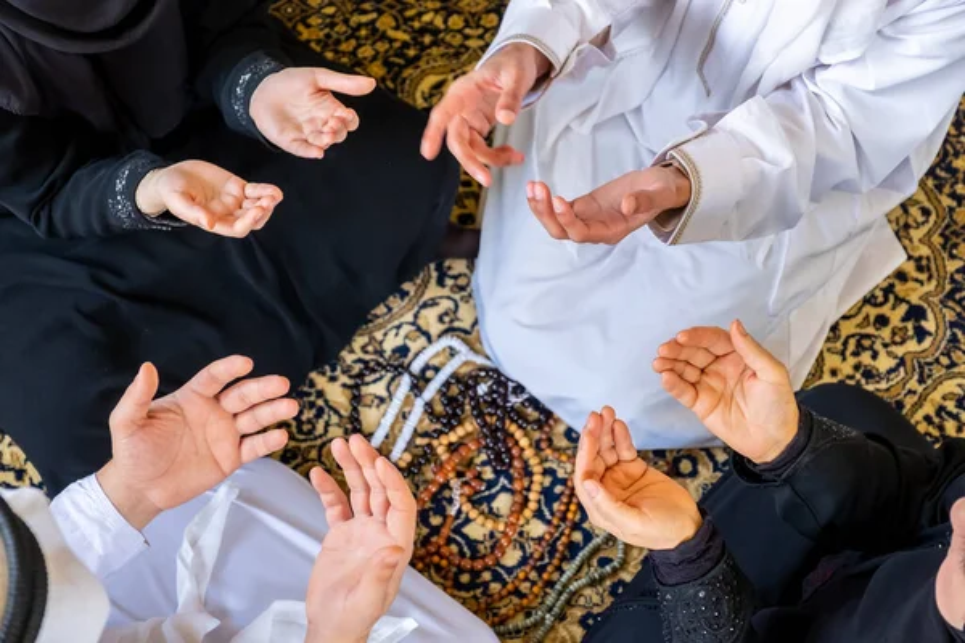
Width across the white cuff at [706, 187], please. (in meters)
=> 0.13
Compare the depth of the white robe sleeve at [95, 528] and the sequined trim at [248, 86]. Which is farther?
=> sequined trim
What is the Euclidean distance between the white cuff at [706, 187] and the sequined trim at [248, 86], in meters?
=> 0.61
